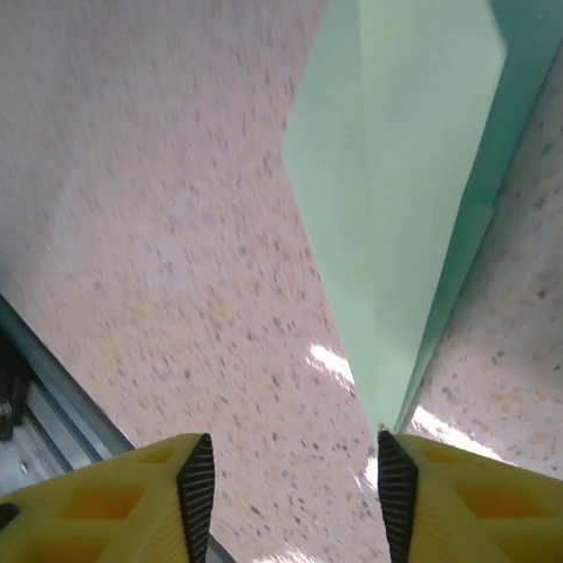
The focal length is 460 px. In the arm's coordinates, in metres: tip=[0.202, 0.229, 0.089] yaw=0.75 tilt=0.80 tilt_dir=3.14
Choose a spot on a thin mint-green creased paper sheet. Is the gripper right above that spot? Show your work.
Thin mint-green creased paper sheet: at (371, 140)
Spot straight below the gripper: (438, 395)
Offset right in the picture ~ -0.020 m
Offset up in the picture ~ 0.092 m
Picture right, in the arm's axes = (cos(yaw), sin(yaw)) = (cos(0.75), sin(0.75)) = (0.732, 0.682)
Picture up, in the arm's axes = (-sin(yaw), cos(yaw)) = (-0.682, 0.732)
Move = offset right * picture right + offset up * picture up = -0.020 * (0.732, 0.682) + 0.092 * (-0.682, 0.732) = (-0.077, 0.054) m
Goal = tip + move = (0.202, 0.229) + (-0.077, 0.054) = (0.125, 0.283) m
Length of the move = sqrt((-0.077)**2 + 0.054**2) = 0.094 m
Lined up (within 0.02 m)? 0.094 >= 0.02, so no
